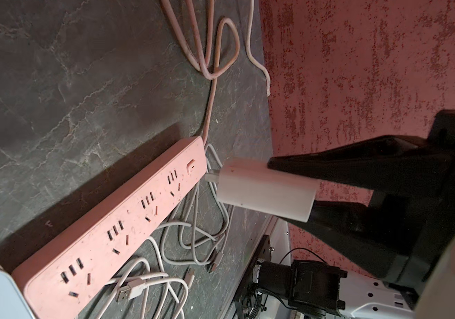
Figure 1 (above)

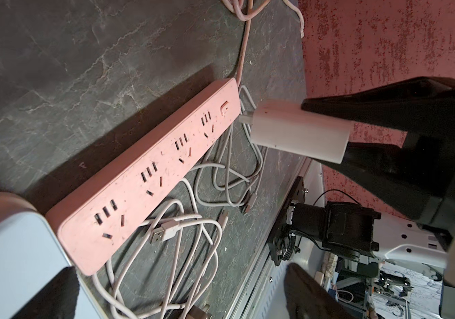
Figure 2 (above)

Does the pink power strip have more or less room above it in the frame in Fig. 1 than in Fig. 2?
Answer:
More.
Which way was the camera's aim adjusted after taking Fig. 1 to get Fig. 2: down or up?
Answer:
Down.
